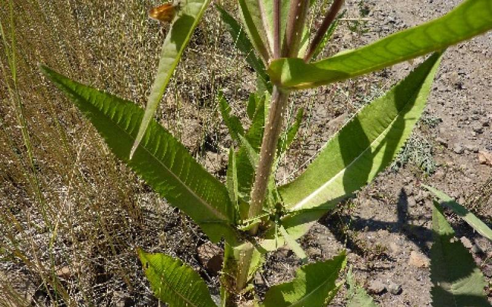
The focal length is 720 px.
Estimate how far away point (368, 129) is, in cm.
80.0
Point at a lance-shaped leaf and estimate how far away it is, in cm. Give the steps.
Location: (355, 153)
Edges: (264, 247), (440, 57)
Size in pixels = √((440 - 264)² + (247 - 57)²) = 259 px
Real size ≈ 28.7 cm
Depth = focal length · real size / size in pixels = 720 · 28.7 / 259 = 79.8 cm
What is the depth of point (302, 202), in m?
0.834
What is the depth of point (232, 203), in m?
0.836
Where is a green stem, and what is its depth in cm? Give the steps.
Location: (267, 151)
Edges: (250, 233), (281, 89)
Size in pixels = √((281 - 250)² + (233 - 89)²) = 147 px
Real size ≈ 15.6 cm
Depth = focal length · real size / size in pixels = 720 · 15.6 / 147 = 76.4 cm
